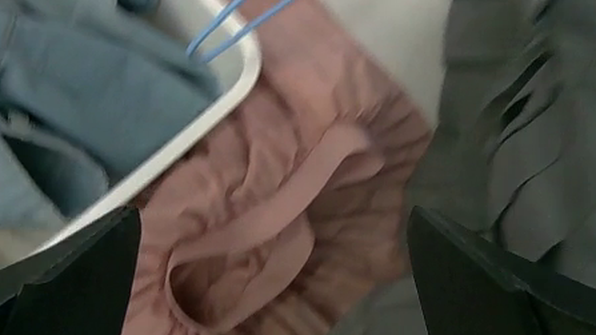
Which way should I jog the tool to line it up with the pink skirt seen at (260, 276), left or right? left
What is the depth gap between the gripper fingertips and the pink skirt seen at (260, 276), along the approach direction only? In metres, please. Round it. Number only. 0.12
